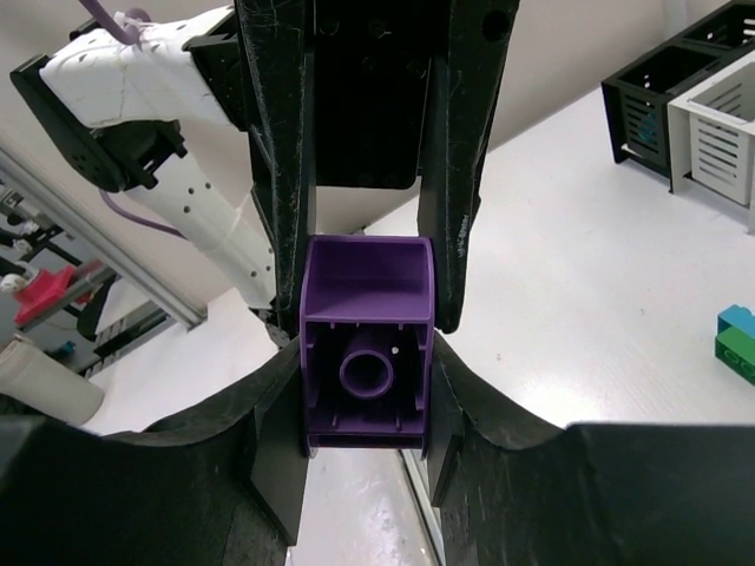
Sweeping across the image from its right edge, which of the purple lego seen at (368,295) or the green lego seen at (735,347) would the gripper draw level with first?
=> the green lego
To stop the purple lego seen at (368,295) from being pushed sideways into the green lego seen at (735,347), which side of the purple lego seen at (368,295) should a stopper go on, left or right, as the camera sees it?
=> right
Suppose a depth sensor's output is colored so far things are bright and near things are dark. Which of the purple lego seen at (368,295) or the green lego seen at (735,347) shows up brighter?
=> the green lego
